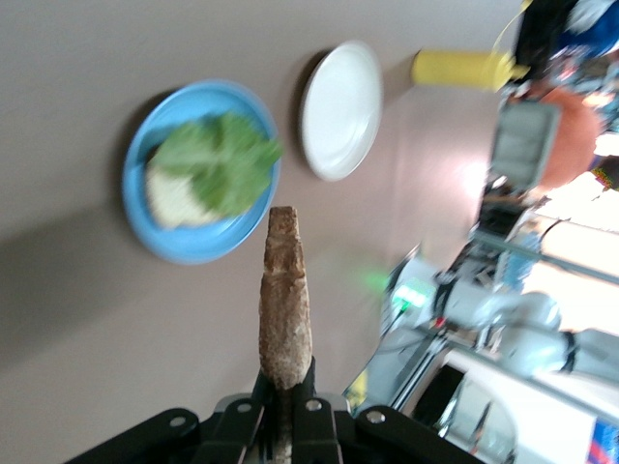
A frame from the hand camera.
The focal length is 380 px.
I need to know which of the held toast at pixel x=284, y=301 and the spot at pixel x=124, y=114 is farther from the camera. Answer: The spot at pixel x=124, y=114
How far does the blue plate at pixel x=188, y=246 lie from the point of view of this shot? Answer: 17.3 inches
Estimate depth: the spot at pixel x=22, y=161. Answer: 11.8 inches
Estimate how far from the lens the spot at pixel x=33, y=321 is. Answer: 13.5 inches
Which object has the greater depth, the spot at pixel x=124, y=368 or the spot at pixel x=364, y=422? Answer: The spot at pixel x=124, y=368
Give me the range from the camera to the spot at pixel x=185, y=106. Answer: 15.4 inches
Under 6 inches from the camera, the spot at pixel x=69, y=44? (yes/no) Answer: No
